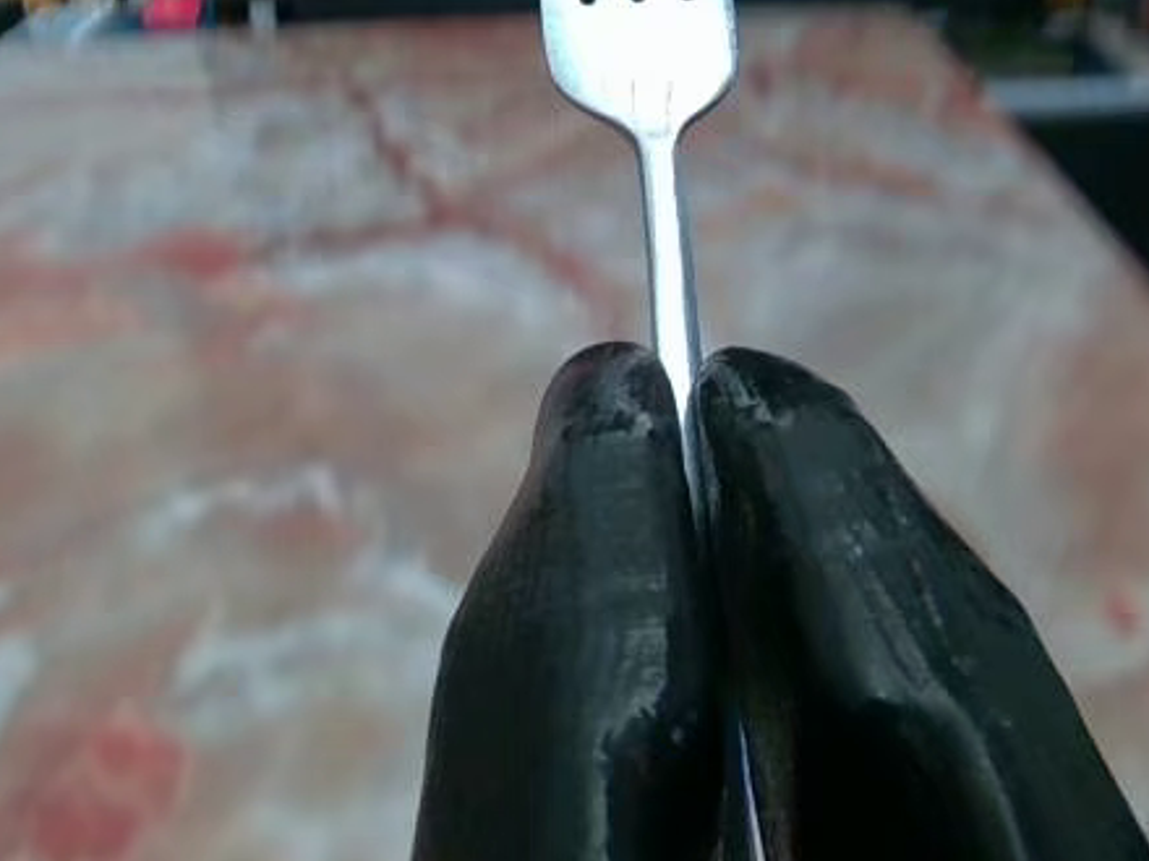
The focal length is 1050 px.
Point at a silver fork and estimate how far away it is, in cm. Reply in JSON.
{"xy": [643, 61], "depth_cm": 12.5}
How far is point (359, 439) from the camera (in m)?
0.36
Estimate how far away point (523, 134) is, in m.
0.59
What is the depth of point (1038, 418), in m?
0.35
